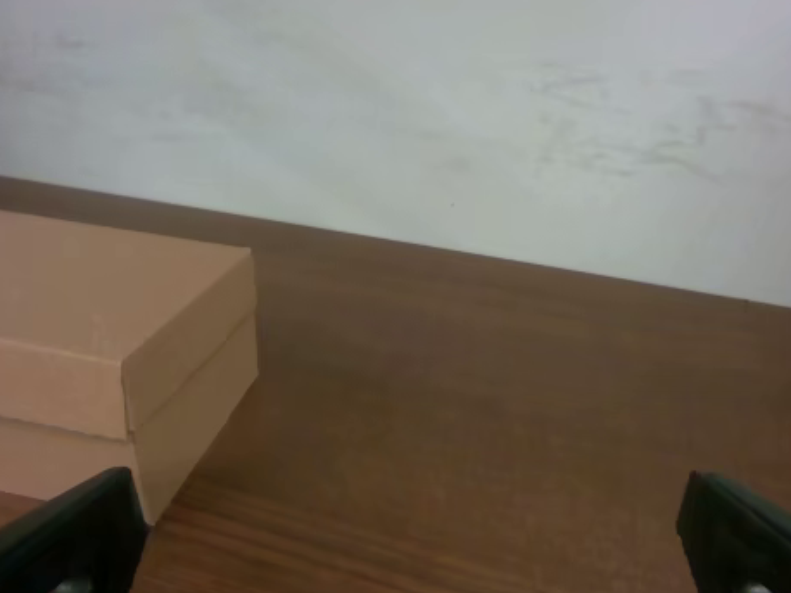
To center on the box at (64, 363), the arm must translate left.
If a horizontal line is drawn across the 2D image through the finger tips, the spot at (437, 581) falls below it.
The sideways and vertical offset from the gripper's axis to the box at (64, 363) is 15.0 centimeters to the left and 5.6 centimeters down.
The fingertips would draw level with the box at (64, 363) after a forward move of 13.0 centimeters.
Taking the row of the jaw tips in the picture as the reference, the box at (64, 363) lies above it.
